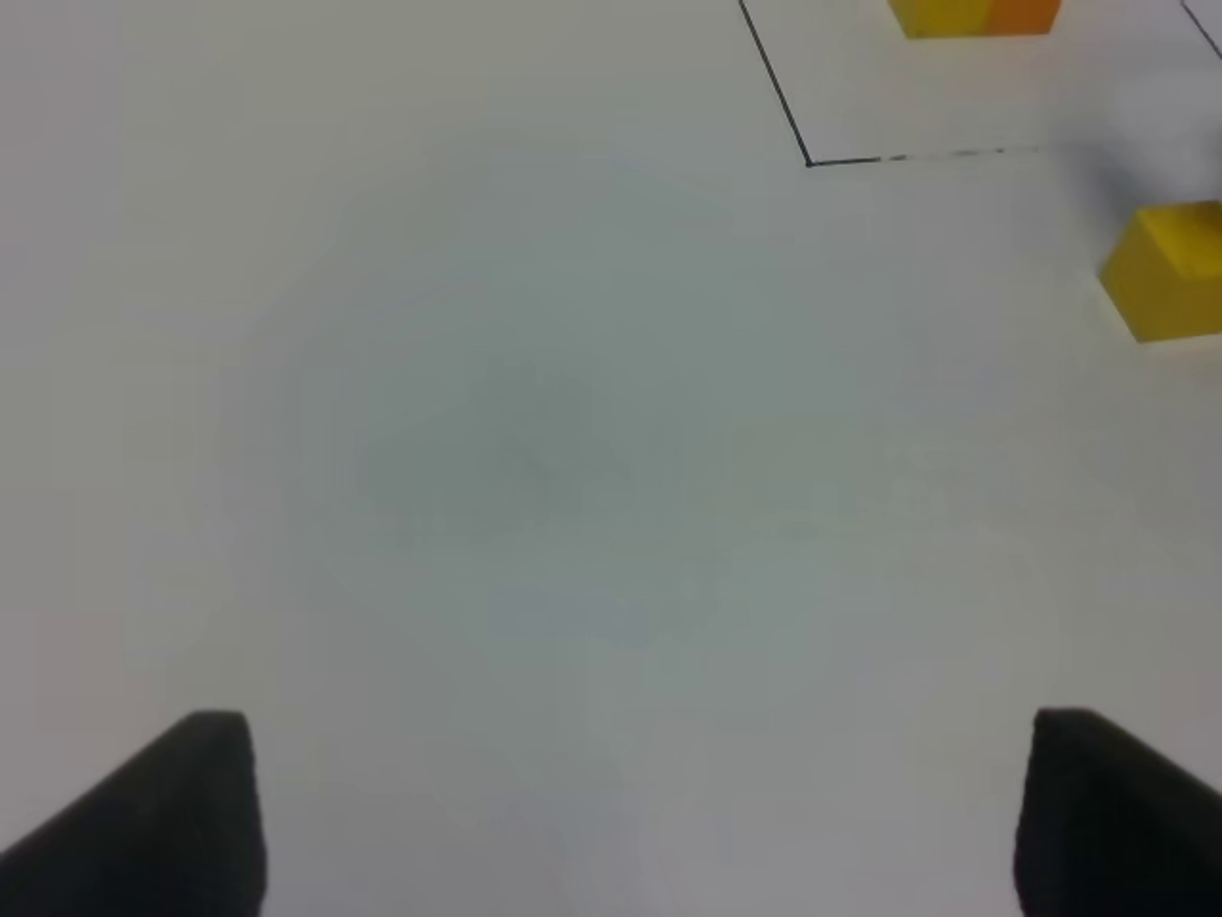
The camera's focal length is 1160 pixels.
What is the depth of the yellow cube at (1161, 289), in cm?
43.9
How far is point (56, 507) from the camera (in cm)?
39.6
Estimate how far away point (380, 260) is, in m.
0.467
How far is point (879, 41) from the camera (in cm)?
56.2
